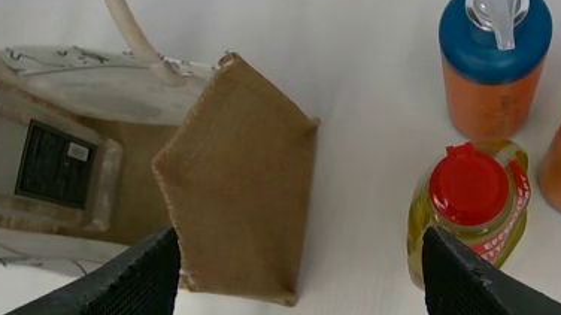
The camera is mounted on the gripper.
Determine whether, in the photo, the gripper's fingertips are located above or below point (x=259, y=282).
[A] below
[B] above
[B] above
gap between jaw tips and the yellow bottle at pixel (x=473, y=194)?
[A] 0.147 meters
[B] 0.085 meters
[B] 0.085 meters
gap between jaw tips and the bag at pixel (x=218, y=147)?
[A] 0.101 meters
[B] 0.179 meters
[B] 0.179 meters
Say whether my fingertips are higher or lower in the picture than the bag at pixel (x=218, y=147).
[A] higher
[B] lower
[B] lower
